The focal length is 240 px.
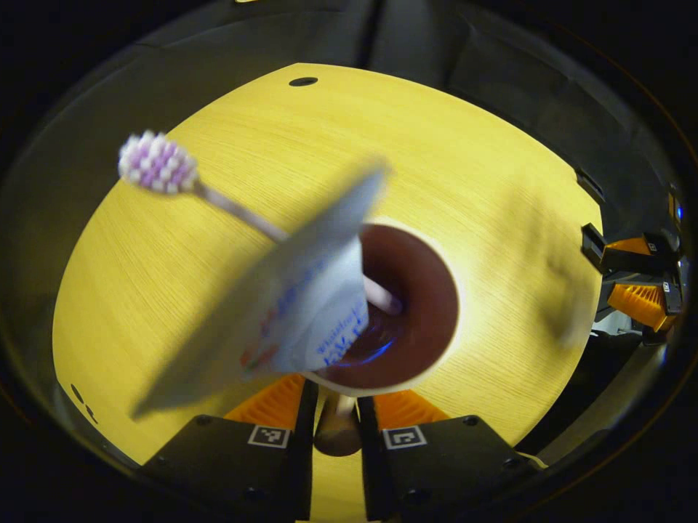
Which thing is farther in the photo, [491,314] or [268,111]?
[268,111]

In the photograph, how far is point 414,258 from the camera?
3.96 inches

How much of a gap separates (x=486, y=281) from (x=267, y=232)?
0.211 metres

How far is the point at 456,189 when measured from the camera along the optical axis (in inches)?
8.88

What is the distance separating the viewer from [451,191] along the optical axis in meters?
0.224

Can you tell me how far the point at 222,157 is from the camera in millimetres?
228

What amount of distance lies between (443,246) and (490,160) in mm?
181

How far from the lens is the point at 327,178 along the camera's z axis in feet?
0.727

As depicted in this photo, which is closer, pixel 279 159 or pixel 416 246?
pixel 416 246

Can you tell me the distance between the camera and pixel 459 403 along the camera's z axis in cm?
15.9

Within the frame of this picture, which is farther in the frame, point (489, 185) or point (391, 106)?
point (391, 106)

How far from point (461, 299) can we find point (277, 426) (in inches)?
3.74

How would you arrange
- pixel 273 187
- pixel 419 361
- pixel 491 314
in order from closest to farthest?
pixel 419 361
pixel 491 314
pixel 273 187

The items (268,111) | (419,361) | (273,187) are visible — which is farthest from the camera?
(268,111)

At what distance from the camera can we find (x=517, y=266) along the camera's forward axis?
0.202 m

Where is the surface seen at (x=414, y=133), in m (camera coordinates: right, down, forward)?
(0.087, -0.188, 0.250)

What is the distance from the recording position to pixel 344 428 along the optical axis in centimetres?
7.7

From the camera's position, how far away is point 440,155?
0.788 ft

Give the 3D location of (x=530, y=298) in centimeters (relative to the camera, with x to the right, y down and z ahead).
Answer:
(19.6, 4.3, 19.2)

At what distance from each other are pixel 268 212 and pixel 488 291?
0.226m

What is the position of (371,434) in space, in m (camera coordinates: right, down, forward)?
(0.010, 0.076, 0.066)

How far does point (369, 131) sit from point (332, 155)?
0.068 metres

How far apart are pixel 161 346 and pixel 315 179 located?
25.1cm
